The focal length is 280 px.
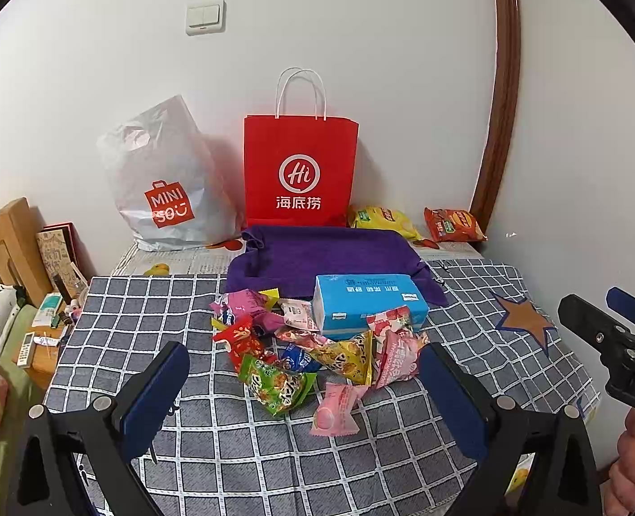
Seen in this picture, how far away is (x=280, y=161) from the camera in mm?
532

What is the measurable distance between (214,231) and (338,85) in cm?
43.7

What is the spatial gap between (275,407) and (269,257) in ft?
1.078

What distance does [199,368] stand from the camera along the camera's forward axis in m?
0.307

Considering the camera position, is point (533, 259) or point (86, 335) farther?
point (533, 259)

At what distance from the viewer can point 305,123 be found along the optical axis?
493 millimetres

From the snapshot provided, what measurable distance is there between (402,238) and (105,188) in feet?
2.532

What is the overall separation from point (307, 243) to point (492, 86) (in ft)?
2.358

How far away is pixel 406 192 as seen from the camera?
0.731 metres

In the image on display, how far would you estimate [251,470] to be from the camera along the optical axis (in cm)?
20.8

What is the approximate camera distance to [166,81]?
462 millimetres

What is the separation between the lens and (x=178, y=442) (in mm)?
217

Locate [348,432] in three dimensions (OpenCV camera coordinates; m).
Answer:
(0.033, 0.176, 0.238)

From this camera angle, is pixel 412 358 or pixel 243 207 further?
pixel 243 207

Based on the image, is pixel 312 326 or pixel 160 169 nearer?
pixel 312 326

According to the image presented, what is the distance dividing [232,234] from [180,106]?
30.3cm

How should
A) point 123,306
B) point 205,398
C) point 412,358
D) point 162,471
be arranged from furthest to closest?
point 123,306 > point 412,358 > point 205,398 > point 162,471

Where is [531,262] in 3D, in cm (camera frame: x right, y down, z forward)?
(58.5, 0.8, 58.8)

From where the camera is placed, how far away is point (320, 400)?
28.7cm

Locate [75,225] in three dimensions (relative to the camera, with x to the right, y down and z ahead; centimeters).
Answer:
(-72.7, -10.5, 58.9)

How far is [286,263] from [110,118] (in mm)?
570

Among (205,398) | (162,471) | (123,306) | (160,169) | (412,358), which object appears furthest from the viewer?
(160,169)

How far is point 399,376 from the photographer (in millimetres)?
297
